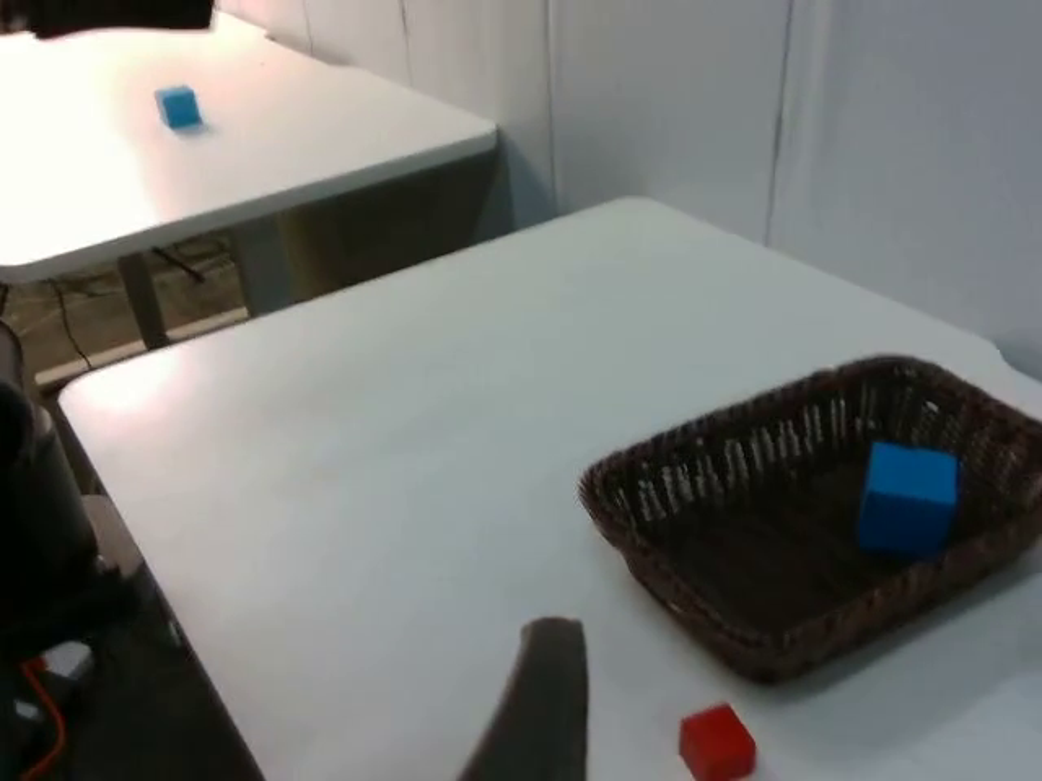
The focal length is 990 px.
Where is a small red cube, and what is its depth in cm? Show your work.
Location: (718, 742)
Endpoints: (679, 741), (754, 741)
Apparent size = 754 - 679 = 75 px
True size ≈ 3.8 cm
Depth = focal length · true size / apparent size = 990 · 3.8 / 75 = 50.2 cm
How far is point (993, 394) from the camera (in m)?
0.807
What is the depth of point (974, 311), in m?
0.878
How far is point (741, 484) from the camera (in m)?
0.694
